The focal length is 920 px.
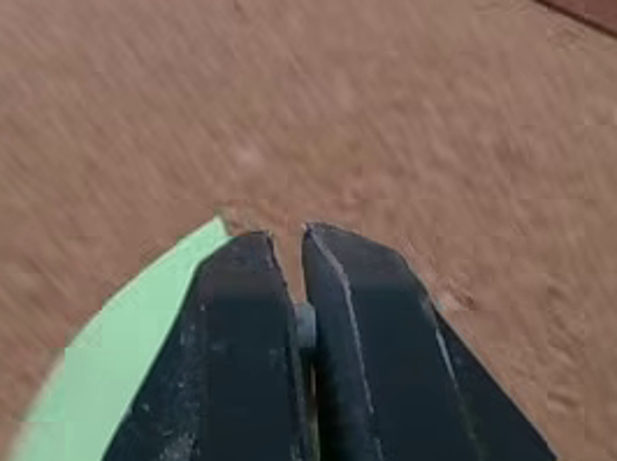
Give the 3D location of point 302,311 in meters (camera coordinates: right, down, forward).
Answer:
(-0.001, 0.008, 0.089)

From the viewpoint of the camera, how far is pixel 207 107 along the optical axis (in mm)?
201

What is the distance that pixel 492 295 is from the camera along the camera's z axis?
15.9 centimetres

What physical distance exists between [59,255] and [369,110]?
72 mm

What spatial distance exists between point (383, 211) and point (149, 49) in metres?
0.080

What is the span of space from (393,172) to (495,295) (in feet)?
0.115

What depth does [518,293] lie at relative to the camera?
15.9cm

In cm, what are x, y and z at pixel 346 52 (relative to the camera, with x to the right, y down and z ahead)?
(0.9, -4.1, 21.1)

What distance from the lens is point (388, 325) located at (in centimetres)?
7.7

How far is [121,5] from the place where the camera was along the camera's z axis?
23.7cm

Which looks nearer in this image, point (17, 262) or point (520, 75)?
point (17, 262)

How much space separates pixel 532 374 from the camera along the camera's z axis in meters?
0.147

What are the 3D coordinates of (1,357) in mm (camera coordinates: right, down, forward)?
(-54, 23, 158)

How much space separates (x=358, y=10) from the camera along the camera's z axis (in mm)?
223

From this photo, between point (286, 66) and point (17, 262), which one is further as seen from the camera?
point (286, 66)

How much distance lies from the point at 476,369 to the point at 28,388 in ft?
0.325

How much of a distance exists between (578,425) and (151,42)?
0.135m

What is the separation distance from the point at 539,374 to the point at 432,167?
0.163 ft

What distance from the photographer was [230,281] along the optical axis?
82 millimetres

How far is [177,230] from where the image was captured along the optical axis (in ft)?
0.577
